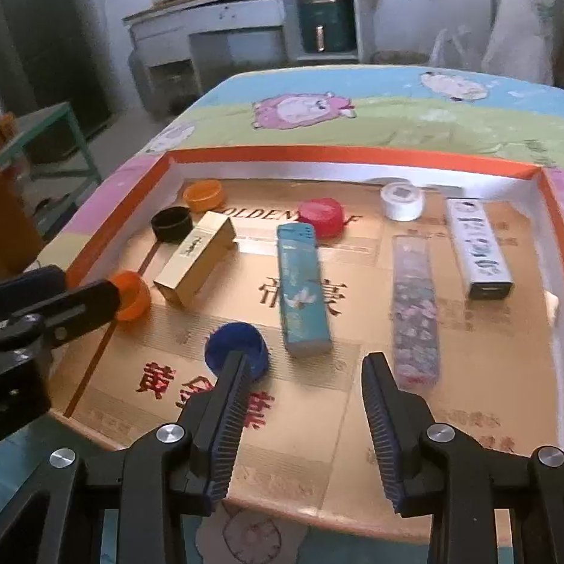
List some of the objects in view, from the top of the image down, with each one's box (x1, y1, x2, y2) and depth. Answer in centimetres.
1. orange bottle cap: [182, 179, 225, 212]; 27.9 cm
2. white bottle cap: [380, 181, 424, 222]; 23.6 cm
3. red bottle cap: [298, 197, 344, 239]; 23.4 cm
4. black bottle cap: [151, 206, 193, 243]; 25.1 cm
5. teal lipstick box: [276, 223, 332, 357]; 18.0 cm
6. blue bottle cap: [205, 322, 269, 380]; 17.9 cm

